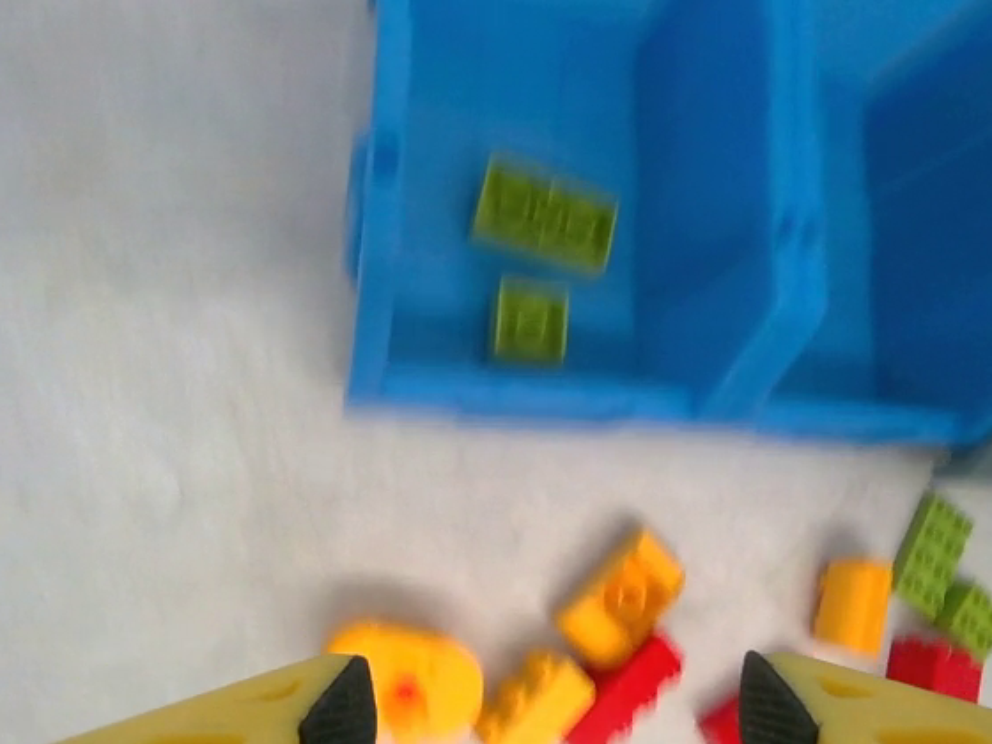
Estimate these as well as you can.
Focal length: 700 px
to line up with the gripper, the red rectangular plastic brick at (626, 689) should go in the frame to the left.
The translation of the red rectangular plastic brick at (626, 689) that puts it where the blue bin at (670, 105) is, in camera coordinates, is 25 millimeters to the right, 265 millimeters up and 34 millimeters forward.
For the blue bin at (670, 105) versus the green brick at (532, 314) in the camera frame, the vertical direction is up.
